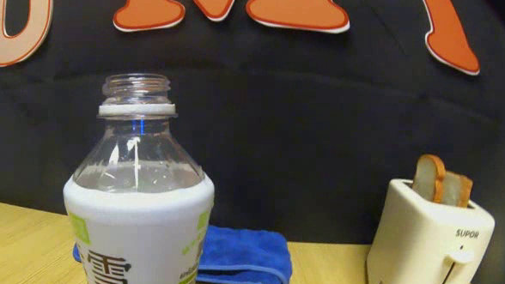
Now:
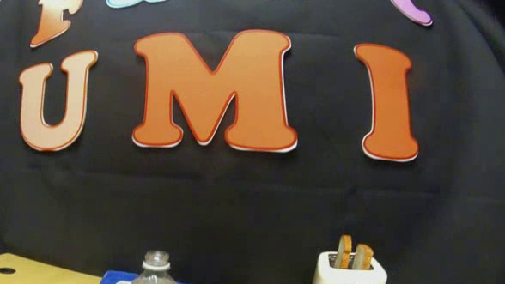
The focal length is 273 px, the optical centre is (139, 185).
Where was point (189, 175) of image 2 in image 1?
[201, 63]
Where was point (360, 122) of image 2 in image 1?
[416, 18]
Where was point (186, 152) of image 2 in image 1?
[193, 33]
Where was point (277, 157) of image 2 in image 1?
[325, 39]
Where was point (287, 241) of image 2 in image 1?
[346, 159]
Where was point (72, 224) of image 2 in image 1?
[48, 152]
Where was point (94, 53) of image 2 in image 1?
out of view
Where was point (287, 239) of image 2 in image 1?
[346, 158]
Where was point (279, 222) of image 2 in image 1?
[336, 132]
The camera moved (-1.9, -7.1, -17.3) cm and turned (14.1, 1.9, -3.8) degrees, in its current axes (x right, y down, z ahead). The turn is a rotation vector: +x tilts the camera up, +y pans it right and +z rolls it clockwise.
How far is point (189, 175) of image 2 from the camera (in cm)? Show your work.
Same point in image 1: (201, 63)
Lens distortion: too large to triangulate
Depth ≈ 54.2 cm
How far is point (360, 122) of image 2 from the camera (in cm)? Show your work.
Same point in image 1: (416, 18)
Lens distortion: too large to triangulate
Depth ≈ 38.0 cm
